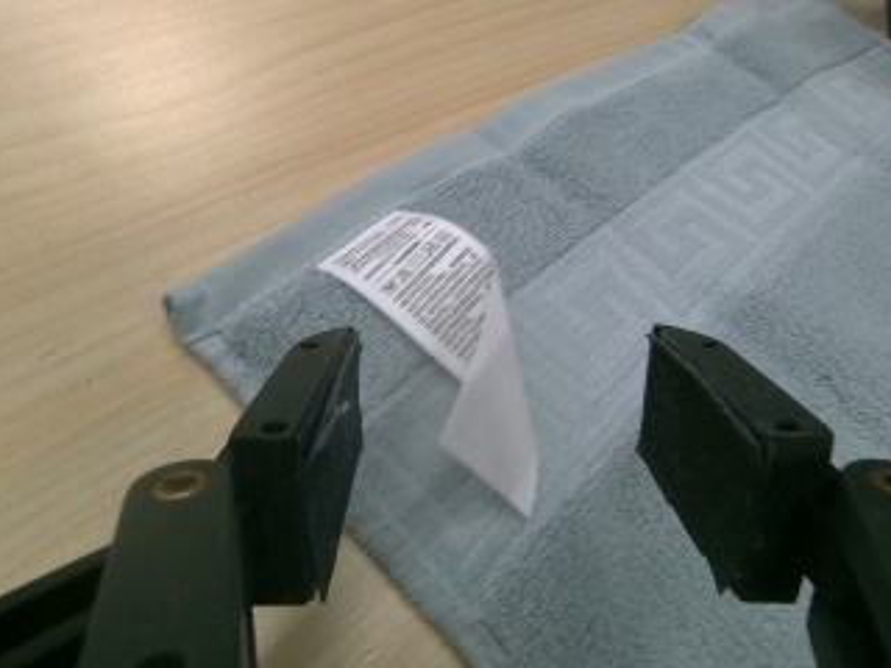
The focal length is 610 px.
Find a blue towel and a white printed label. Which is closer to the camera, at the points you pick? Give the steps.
Blue towel: pixel (750, 187), depth: about 22.1 cm
White printed label: pixel (419, 268), depth: about 16.4 cm
Depths: 16.4 < 22.1
Closer: white printed label
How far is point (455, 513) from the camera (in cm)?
13.8
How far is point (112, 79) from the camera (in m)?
0.185
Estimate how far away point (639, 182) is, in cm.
20.9
